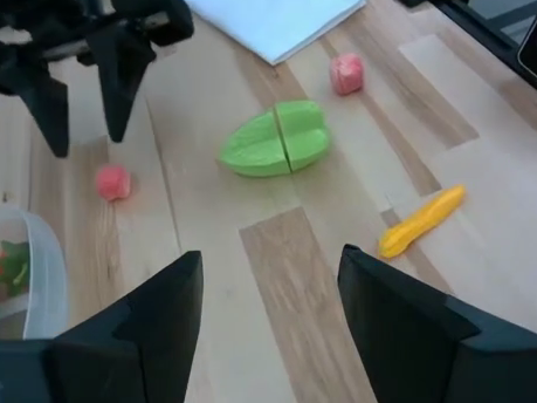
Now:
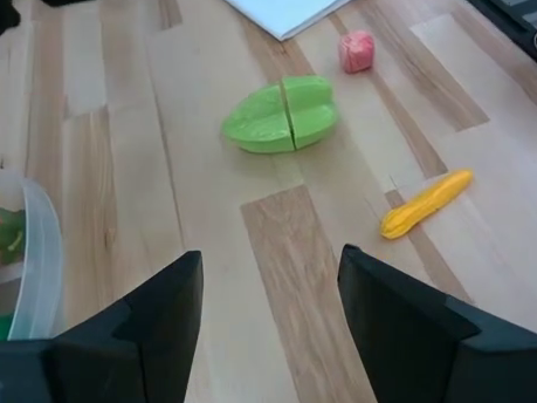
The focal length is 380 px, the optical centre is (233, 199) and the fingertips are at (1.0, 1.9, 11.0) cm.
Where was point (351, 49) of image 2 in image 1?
[341, 72]
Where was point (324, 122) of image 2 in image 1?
[318, 145]
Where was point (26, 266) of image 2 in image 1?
[31, 297]
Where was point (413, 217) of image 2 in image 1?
[409, 235]
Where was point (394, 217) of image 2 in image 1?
[390, 236]
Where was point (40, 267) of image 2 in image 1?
[45, 298]
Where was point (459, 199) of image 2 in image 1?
[453, 216]
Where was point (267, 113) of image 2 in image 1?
[262, 138]
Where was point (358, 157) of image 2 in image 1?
[353, 178]
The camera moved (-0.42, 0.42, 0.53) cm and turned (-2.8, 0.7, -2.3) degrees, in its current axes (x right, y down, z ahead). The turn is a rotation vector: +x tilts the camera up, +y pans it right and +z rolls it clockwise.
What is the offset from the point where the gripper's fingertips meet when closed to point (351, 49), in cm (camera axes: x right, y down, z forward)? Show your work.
Same point in image 1: (341, 72)
Lens distortion: small
Without the rotation = (341, 72) rotated by (2.8, -0.7, 2.3) degrees = (343, 56)
Shift in x = 343 - 351 = -8 px, too small to triangulate
Depth by eye ≈ 28.0 cm
Right of the camera = (x - centre x) · depth / focal length = (351 - 233) · 28.0 / 380 = 8.7 cm
Down from the camera = (y - centre y) · depth / focal length = (49 - 199) · 28.0 / 380 = -11.1 cm
From the fingertips = (right, down, depth) - fingertips = (8.7, -11.1, 28.0) - (1.0, 1.9, 11.0) = (7.7, -13.0, 17.0) cm
Between the fingers? no
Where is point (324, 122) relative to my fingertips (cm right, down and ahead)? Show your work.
Same point in image 1: (318, 145)
Lens distortion: small
Without the rotation = (318, 145) rotated by (2.8, -0.7, 2.3) degrees = (316, 129)
Shift in x = 316 - 324 = -8 px, too small to triangulate
Depth by eye ≈ 24.3 cm
Right of the camera = (x - centre x) · depth / focal length = (324 - 233) · 24.3 / 380 = 5.8 cm
Down from the camera = (y - centre y) · depth / focal length = (122 - 199) · 24.3 / 380 = -4.9 cm
From the fingertips = (right, down, depth) - fingertips = (5.8, -4.9, 24.3) - (1.0, 1.9, 11.0) = (4.8, -6.8, 13.3) cm
Between the fingers? no
